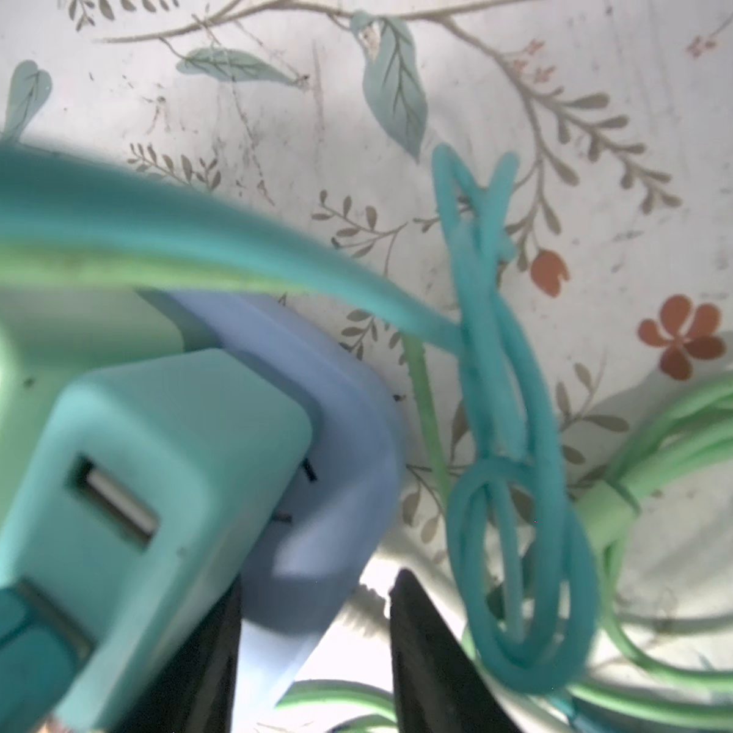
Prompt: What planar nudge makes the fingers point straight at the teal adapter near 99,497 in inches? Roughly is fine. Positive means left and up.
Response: (+1, +2)

